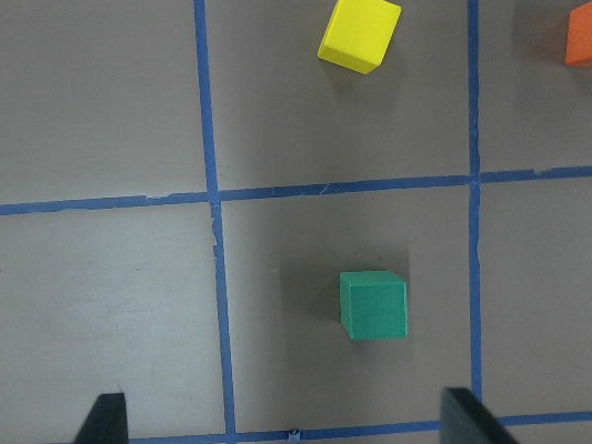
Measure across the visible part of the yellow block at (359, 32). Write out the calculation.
Actual size ≈ 5.1 cm
Endpoints: (330, 21), (389, 43)
Size in pixels = √((389 - 330)² + (43 - 21)²) = 63 px
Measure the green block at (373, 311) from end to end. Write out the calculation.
Actual size ≈ 6.1 cm
Endpoints: (373, 271), (373, 339)
Size in pixels = 339 - 271 = 68 px
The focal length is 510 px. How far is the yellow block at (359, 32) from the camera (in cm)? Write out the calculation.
Depth = focal length × actual size / size in pixels = 510 × 5.1 / 63 = 41.3 cm
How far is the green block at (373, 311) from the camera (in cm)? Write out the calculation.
Depth = focal length × actual size / size in pixels = 510 × 6.1 / 68 = 45.8 cm
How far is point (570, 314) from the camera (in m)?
0.49
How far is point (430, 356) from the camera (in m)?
0.49
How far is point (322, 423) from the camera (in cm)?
50.4
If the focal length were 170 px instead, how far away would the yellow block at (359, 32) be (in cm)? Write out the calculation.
Depth = focal length × actual size / size in pixels = 170 × 5.1 / 63 = 13.8 cm
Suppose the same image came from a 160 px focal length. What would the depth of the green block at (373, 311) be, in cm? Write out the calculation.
Depth = focal length × actual size / size in pixels = 160 × 6.1 / 68 = 14.4 cm
